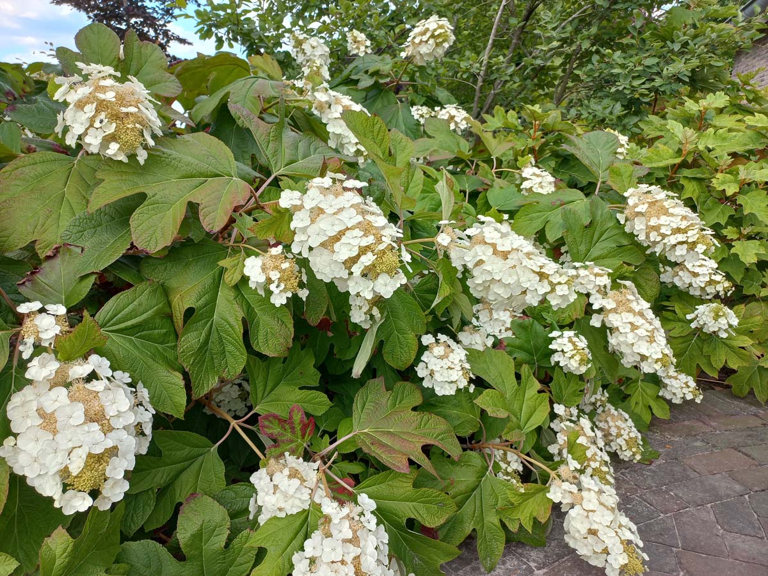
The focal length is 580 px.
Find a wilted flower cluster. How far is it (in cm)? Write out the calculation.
Position in the image: (345, 237)
Endpoints: (307, 184), (392, 294)
Size in pixels = √((392 − 307)² + (294 − 184)²) = 139 px
True size ≈ 16.4 cm
Distance from the camera = focal length × true size / size in pixels = 580 × 16.4 / 139 = 68.4 cm
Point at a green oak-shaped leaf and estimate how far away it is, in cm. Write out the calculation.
Position in the image: (174, 187)
Endpoints: (88, 206), (235, 173)
Size in pixels = √((235 − 88)² + (206 − 173)²) = 151 px
True size ≈ 19.2 cm
Distance from the camera = focal length × true size / size in pixels = 580 × 19.2 / 151 = 73.7 cm
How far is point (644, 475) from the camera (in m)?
1.216
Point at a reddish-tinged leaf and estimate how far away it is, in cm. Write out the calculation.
Position in the image: (399, 425)
Endpoints: (354, 399), (457, 458)
Size in pixels = √((457 − 354)² + (458 − 399)²) = 119 px
True size ≈ 16.6 cm
Distance from the camera = focal length × true size / size in pixels = 580 × 16.6 / 119 = 80.9 cm
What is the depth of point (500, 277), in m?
0.791
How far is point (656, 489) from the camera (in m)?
1.160
